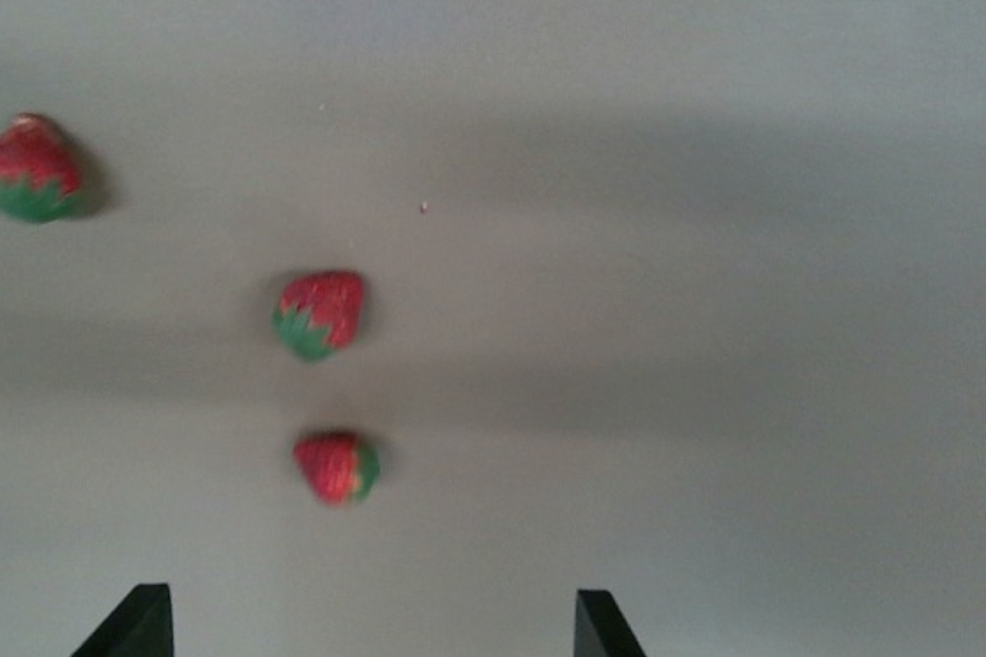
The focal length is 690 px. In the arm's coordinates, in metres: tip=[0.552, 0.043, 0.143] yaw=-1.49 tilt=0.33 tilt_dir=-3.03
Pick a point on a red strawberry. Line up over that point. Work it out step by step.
Red strawberry: at (29, 172)
Going straight down, the gripper lands at: (391, 347)
Gap right in the image ≈ -0.120 m
Gap up in the image ≈ 0.082 m
Image right, in the arm's axes = (cos(yaw), sin(yaw)) = (cos(-1.49), sin(-1.49)) = (0.081, -0.997)
Image up, in the arm's axes = (-sin(yaw), cos(yaw)) = (0.997, 0.081)
Move = gap right * image right + gap up * image up = -0.120 * (0.081, -0.997) + 0.082 * (0.997, 0.081) = (0.072, 0.126) m
Target = tip + move = (0.552, 0.043) + (0.072, 0.126) = (0.624, 0.169) m
Length of the move = sqrt(0.072^2 + 0.126^2) = 0.145 m
Lined up already (within 0.02 m)? 0.145 >= 0.02, so no
